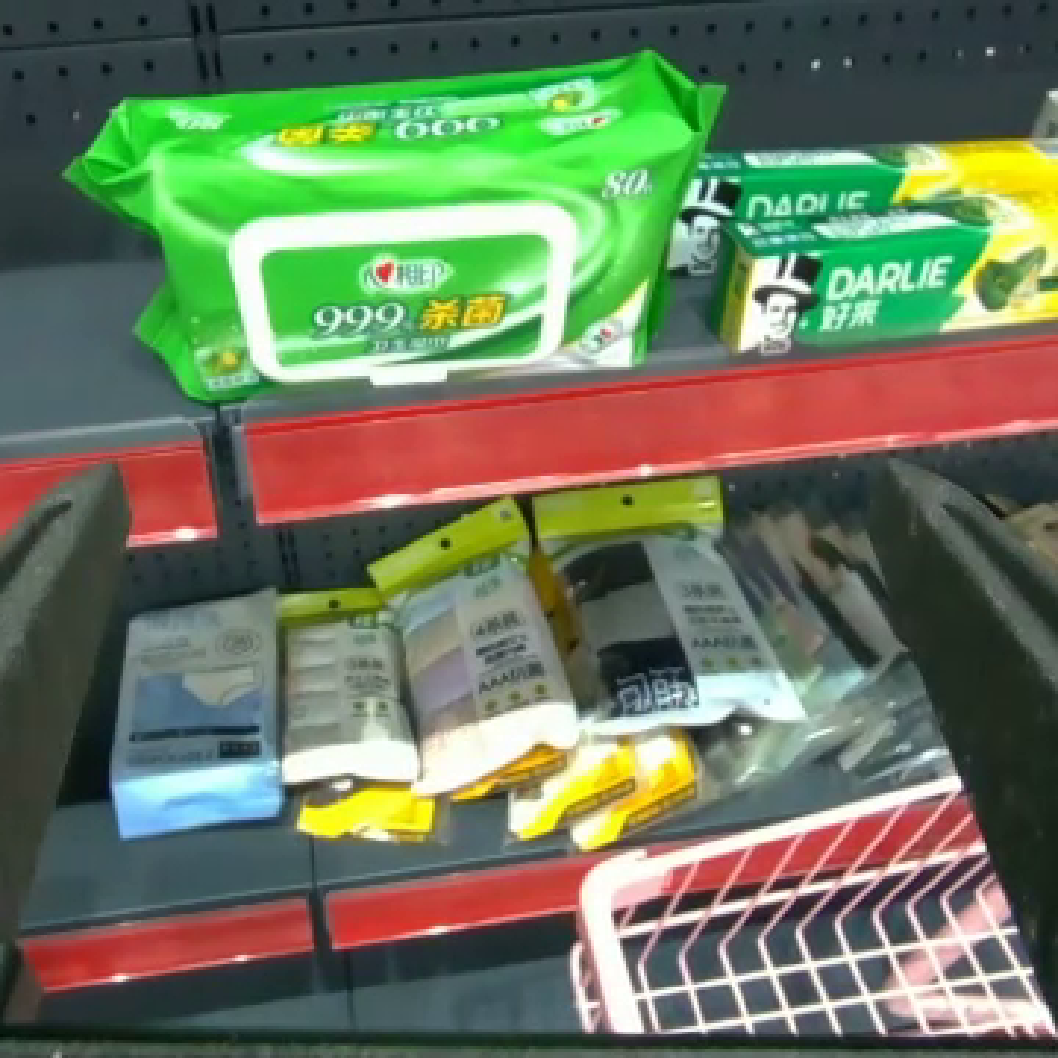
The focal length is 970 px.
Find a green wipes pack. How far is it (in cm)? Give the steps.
Position in the image: (412, 224)
Edge pixels: (389, 83), (416, 381)
Span in the image = √((416 − 389)² + (381 − 83)²) = 299 px
Physical span ≈ 10.7 cm
Distance = focal length × physical span / span in the image = 970 × 10.7 / 299 = 34.7 cm
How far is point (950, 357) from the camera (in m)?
0.418
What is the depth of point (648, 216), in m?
0.334
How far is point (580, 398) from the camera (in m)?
0.393
